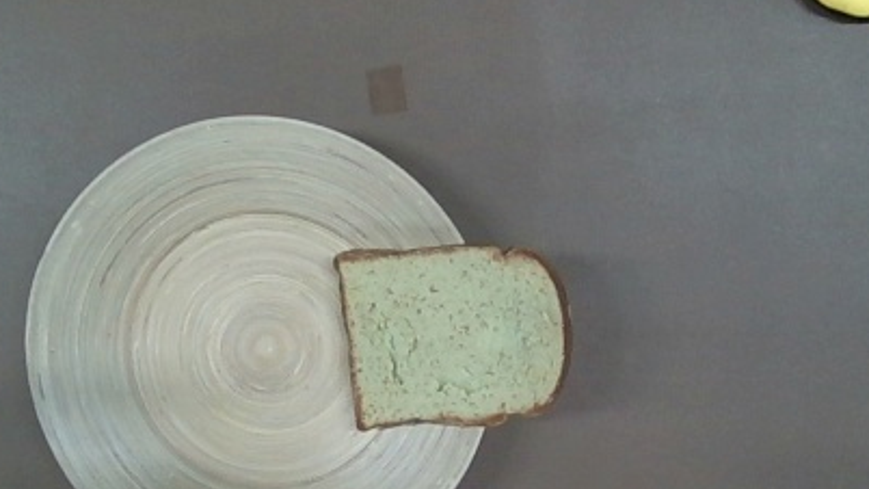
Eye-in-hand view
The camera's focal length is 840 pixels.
> Which lateral direction should the plate at x=189, y=358 be displaced in so that it is horizontally centred in the frame, the camera remaining stationary?
right
> The location of the bread at x=457, y=332: how do I move the plate at x=189, y=358 there, using the camera's left/right, up/down and forward/back? Use mm. Positive means right and down and forward.
179, -18, -52
> Hey, quick question: would the bread be too wide for the gripper if the fingers open to 280 mm?
No
